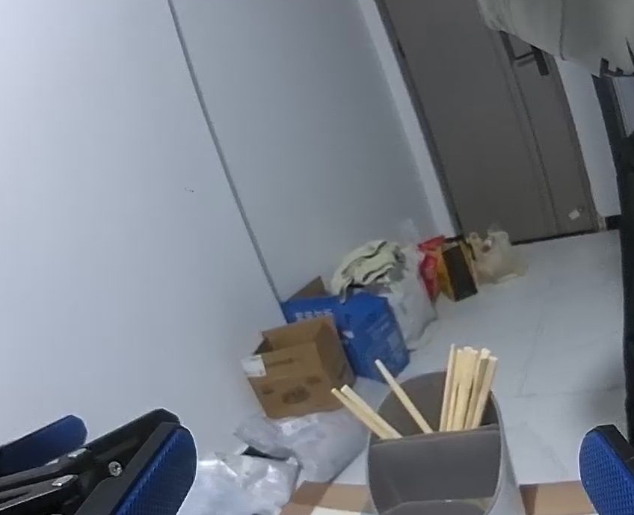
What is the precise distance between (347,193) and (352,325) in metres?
0.769

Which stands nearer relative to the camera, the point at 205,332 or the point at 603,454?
the point at 603,454

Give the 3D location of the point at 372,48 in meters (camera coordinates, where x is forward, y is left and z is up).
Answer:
(2.460, -0.283, 1.214)

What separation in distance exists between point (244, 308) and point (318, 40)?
1362mm

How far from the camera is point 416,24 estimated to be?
2366 mm

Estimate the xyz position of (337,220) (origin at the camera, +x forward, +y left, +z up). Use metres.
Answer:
(1.955, -0.086, 0.155)

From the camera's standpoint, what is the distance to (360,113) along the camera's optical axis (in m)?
2.249

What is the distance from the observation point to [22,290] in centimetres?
94.2

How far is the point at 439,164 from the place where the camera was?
261.1 centimetres

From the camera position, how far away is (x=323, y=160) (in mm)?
1953

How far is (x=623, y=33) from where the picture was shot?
0.279 meters

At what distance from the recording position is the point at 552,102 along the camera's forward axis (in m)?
2.083

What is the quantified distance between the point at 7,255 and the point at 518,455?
1.326 meters

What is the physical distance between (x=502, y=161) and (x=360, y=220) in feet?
3.131

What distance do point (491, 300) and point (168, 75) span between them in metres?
1.559

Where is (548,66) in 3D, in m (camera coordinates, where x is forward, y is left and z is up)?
(2.029, -1.153, 1.022)

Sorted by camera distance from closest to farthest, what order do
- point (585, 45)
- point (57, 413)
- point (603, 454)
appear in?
point (603, 454), point (585, 45), point (57, 413)

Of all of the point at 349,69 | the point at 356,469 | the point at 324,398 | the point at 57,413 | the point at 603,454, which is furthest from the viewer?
the point at 349,69

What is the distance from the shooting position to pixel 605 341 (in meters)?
1.231

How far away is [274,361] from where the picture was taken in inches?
50.75

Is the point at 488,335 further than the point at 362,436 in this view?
Yes

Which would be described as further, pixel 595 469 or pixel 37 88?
pixel 37 88

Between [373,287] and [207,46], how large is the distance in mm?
1071
